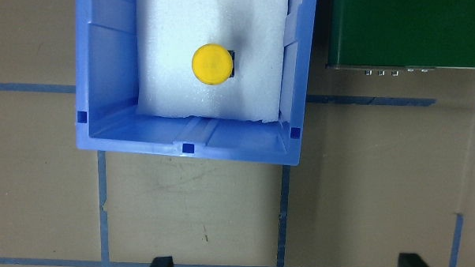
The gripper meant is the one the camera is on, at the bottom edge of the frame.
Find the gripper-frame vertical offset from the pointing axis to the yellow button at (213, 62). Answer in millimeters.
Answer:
102 mm up.
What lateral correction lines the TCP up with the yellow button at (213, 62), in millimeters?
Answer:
52 mm left.
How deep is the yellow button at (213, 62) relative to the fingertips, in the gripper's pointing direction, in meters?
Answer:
0.192 m.
